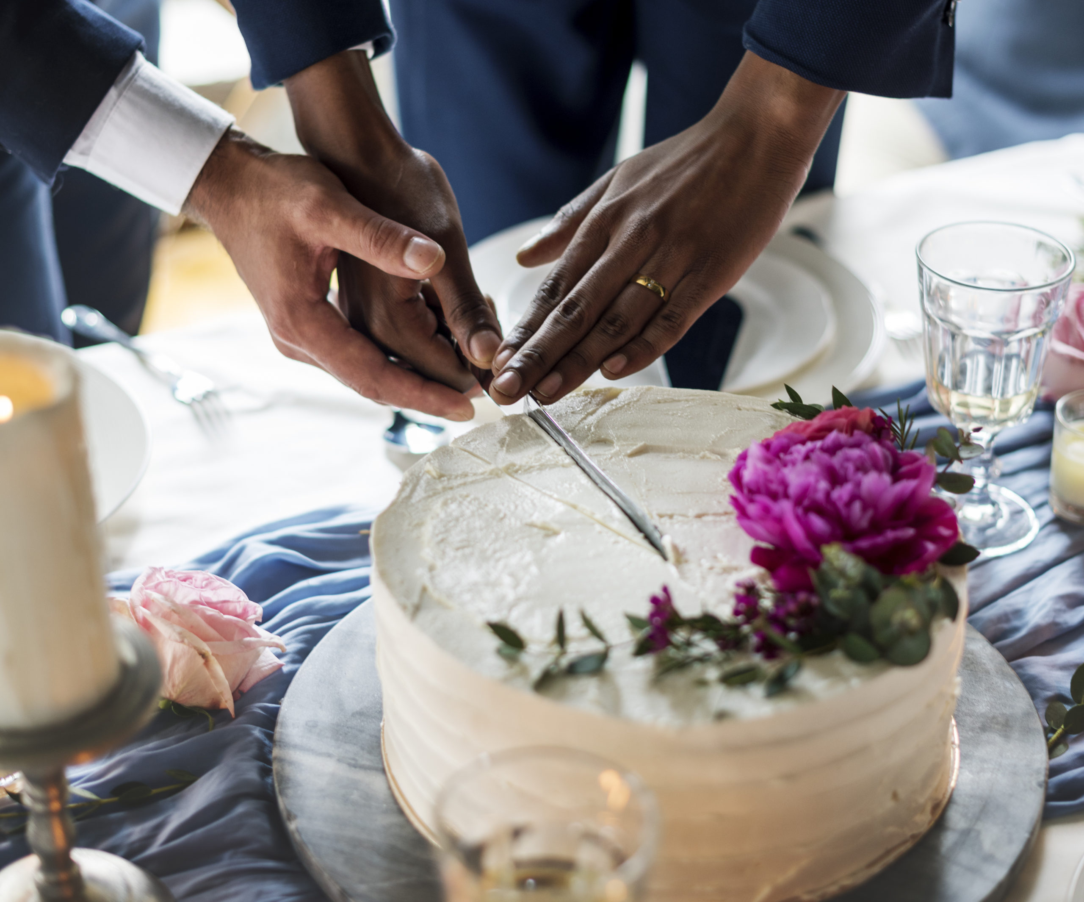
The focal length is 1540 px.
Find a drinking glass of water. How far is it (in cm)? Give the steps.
Pixel: (989, 352)
Edge pixels: (989, 222), (989, 554)
Apparent size = 554 - 222 = 332 px
True size ≈ 16.0 cm
Depth = focal length × true size / apparent size = 1540 × 16.0 / 332 = 74.2 cm
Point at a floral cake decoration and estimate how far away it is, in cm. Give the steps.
Pixel: (814, 555)
Edge pixels: (537, 685), (979, 451)
Apparent size = √((979 - 537)² + (685 - 451)²) = 500 px
True size ≈ 18.4 cm
Depth = focal length × true size / apparent size = 1540 × 18.4 / 500 = 56.7 cm
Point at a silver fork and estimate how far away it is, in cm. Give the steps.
Pixel: (159, 367)
Edge pixels: (65, 308), (228, 419)
Apparent size = √((228 - 65)² + (419 - 308)²) = 197 px
True size ≈ 10.9 cm
Depth = focal length × true size / apparent size = 1540 × 10.9 / 197 = 85.2 cm
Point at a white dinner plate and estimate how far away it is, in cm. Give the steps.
Pixel: (767, 323)
Edge pixels: (474, 268), (883, 339)
Apparent size = √((883 - 474)² + (339 - 268)²) = 415 px
True size ≈ 23.4 cm
Depth = focal length × true size / apparent size = 1540 × 23.4 / 415 = 86.8 cm
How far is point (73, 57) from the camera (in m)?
0.762
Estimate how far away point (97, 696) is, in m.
0.518
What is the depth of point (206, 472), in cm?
80.6
